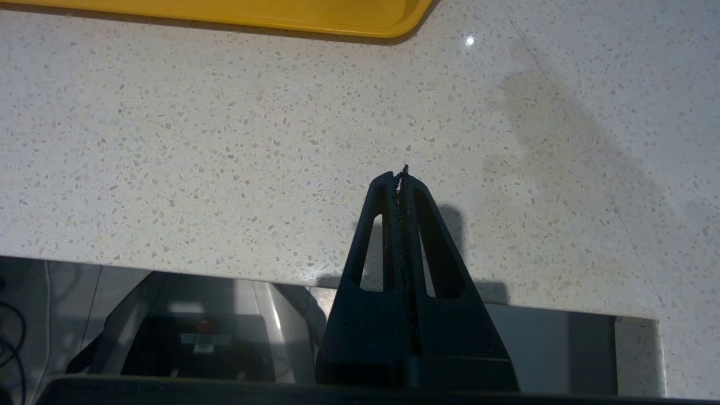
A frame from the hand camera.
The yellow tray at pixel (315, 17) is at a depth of 10.2 inches.
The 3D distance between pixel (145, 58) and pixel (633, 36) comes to 14.1 inches.
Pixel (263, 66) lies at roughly 10.0 inches from the camera.
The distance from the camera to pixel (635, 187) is 9.6 inches.
